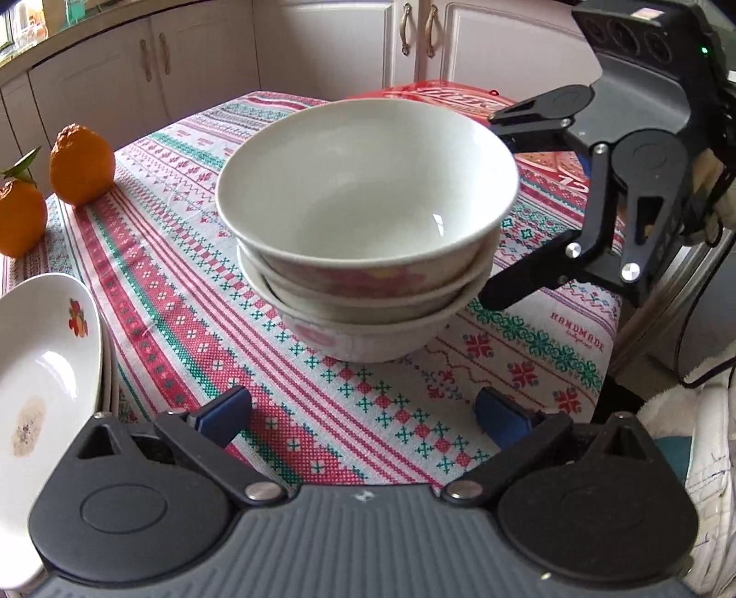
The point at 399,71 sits 712 millimeters from the camera.
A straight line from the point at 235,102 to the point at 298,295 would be 501 millimeters long.
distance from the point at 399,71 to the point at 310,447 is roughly 882 millimeters
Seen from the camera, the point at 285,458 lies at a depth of 135 millimeters.
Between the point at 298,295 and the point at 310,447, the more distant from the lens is the point at 310,447.
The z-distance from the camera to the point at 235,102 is 444 millimeters.
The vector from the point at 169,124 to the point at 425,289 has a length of 1122 millimeters.
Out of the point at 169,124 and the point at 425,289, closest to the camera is the point at 425,289.
